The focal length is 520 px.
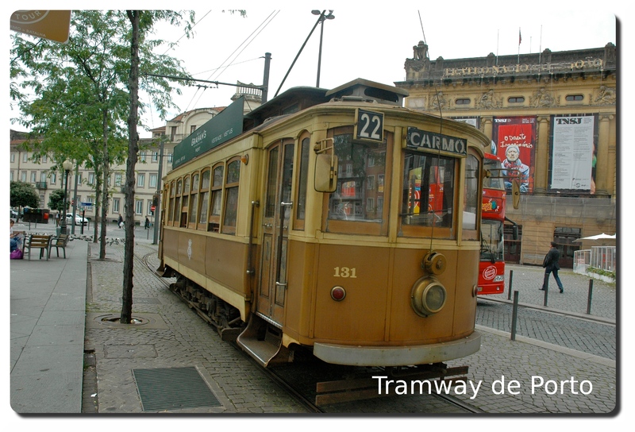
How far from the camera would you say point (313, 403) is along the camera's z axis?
524 cm

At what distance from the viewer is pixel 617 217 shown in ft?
15.1

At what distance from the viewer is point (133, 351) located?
7.08 meters

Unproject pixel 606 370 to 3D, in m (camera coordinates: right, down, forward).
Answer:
(4.01, 2.15, 7.19)

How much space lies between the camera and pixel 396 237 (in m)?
4.86

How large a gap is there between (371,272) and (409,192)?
0.86 meters

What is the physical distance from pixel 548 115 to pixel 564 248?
8499 mm

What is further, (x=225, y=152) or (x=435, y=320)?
(x=225, y=152)

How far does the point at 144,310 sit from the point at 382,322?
688 cm

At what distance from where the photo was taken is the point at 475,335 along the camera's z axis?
5508 mm

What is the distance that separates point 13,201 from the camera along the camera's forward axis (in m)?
10.0

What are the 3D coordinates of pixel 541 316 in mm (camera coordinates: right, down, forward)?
(5197, 2327, 11992)

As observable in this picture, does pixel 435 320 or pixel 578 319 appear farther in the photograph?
pixel 578 319

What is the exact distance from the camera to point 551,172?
32.5m

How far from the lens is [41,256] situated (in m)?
16.1

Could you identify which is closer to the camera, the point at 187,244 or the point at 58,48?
the point at 187,244

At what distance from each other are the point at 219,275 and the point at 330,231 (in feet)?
10.2

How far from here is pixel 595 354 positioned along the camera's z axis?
8297mm

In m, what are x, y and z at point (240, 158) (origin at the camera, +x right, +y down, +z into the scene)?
(-0.99, -0.74, 6.66)

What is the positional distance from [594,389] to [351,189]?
13.3ft

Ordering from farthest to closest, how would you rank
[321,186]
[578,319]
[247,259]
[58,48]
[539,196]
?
1. [539,196]
2. [58,48]
3. [578,319]
4. [247,259]
5. [321,186]

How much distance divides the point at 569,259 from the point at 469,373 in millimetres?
28151

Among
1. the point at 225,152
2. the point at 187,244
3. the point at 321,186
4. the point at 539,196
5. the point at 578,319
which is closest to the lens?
the point at 321,186
